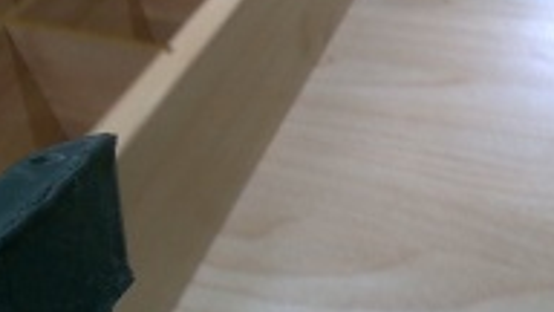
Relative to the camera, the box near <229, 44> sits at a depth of 0.227 metres.
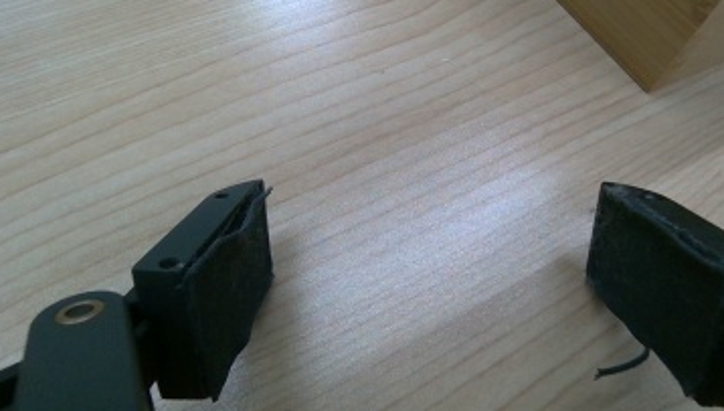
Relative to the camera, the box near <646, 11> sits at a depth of 0.116 metres.
